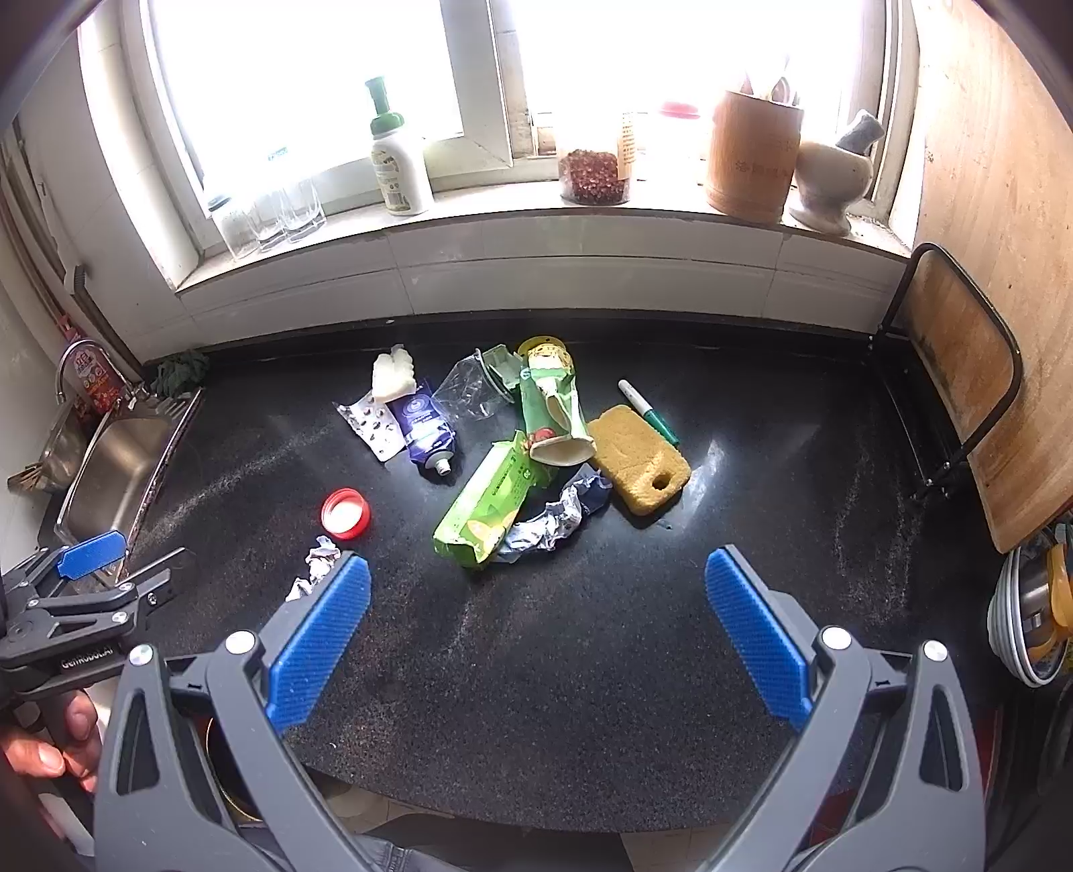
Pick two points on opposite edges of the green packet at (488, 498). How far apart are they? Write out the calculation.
Physical span ≈ 5.0 cm
Edges: (467, 482), (515, 519)
Apparent span = √((515 - 467)² + (519 - 482)²) = 61 px
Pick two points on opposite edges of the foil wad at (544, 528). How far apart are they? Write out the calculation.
Physical span ≈ 11.4 cm
Edges: (505, 563), (604, 477)
Apparent span = √((604 - 505)² + (563 - 477)²) = 131 px
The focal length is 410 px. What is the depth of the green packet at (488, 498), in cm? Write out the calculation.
Distance = focal length × physical span / apparent span = 410 × 5.0 / 61 = 33.6 cm
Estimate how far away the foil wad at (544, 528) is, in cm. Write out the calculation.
Distance = focal length × physical span / apparent span = 410 × 11.4 / 131 = 35.7 cm
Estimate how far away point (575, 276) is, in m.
0.440
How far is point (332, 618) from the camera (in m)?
0.089
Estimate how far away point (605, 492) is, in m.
0.357
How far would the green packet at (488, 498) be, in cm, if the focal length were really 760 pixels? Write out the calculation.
Distance = focal length × physical span / apparent span = 760 × 5.0 / 61 = 62.3 cm
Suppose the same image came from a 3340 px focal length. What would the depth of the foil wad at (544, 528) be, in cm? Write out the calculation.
Distance = focal length × physical span / apparent span = 3340 × 11.4 / 131 = 290.7 cm
